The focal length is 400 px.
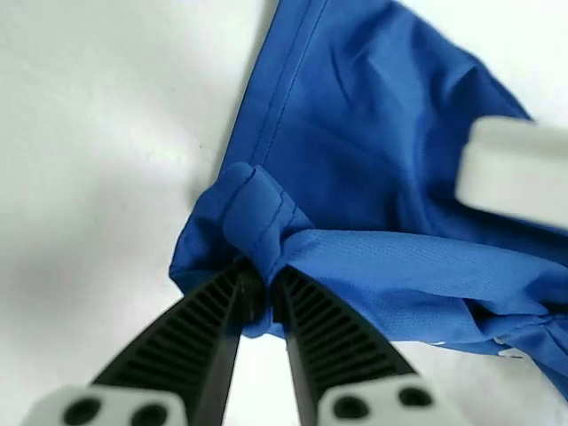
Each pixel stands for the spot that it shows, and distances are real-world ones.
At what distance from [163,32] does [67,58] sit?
0.050 metres

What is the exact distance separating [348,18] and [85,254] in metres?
0.183

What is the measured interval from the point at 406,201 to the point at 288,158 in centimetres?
6.3

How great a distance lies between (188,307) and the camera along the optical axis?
0.349ft

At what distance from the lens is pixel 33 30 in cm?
19.6

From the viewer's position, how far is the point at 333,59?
19.1 cm

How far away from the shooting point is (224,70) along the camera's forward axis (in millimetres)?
201

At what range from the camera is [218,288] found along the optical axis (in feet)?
0.377

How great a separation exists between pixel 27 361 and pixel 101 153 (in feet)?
0.438

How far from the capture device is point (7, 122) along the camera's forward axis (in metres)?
0.206

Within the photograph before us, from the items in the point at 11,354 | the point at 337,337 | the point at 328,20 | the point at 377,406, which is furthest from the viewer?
the point at 11,354

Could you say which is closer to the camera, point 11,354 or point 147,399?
point 147,399

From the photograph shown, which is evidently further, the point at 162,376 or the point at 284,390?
the point at 284,390

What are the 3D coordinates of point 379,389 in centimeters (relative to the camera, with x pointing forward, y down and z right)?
(7.5, 3.3, 1.8)

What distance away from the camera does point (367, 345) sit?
0.092 metres

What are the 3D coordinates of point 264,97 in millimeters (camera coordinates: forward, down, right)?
(196, -57, -9)

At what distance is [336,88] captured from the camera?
19.5cm

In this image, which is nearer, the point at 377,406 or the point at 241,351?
the point at 377,406

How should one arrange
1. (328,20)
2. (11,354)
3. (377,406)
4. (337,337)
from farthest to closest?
(11,354) > (328,20) > (337,337) > (377,406)

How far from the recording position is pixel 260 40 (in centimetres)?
19.8

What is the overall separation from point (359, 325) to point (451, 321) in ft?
0.385

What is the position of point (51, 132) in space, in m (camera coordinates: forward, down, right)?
(0.207, -0.042, -0.120)

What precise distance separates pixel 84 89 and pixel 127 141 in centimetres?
3.2
